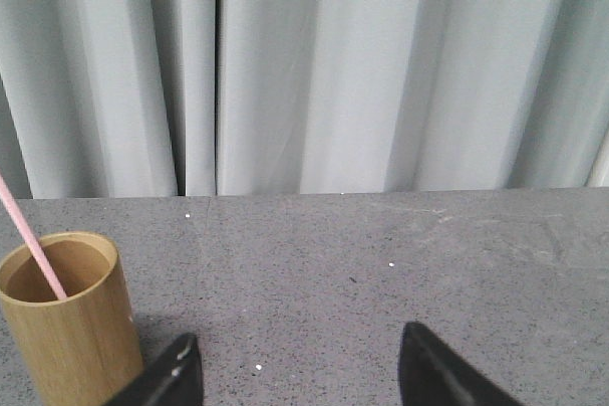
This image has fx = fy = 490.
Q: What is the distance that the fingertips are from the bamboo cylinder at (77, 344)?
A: The bamboo cylinder at (77, 344) is 25.9 cm away.
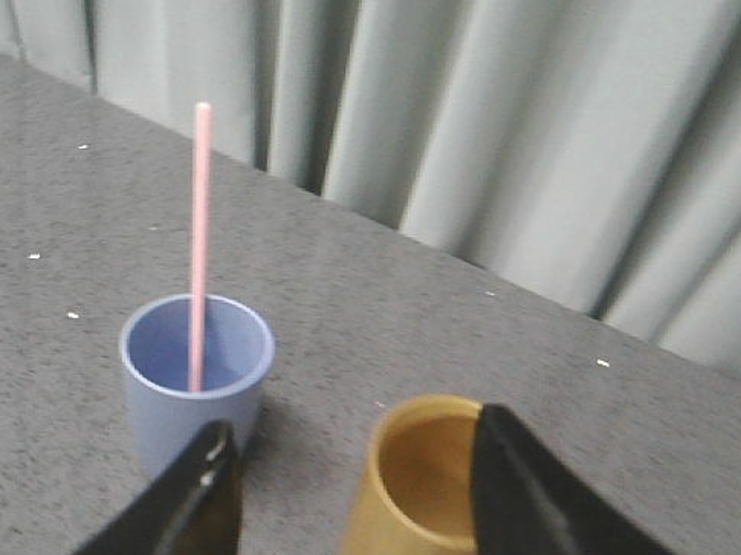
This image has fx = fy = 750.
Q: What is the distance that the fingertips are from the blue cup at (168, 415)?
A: The blue cup at (168, 415) is 28.4 cm away.
